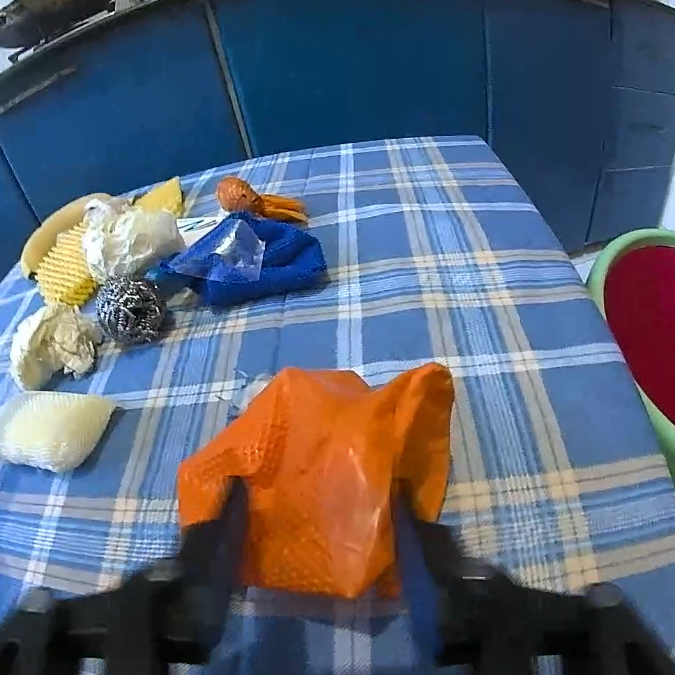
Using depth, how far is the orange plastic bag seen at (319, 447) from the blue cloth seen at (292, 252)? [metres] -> 0.165 metres
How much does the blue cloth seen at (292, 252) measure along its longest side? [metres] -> 0.100 metres
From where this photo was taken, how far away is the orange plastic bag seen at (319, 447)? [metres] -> 0.116 metres
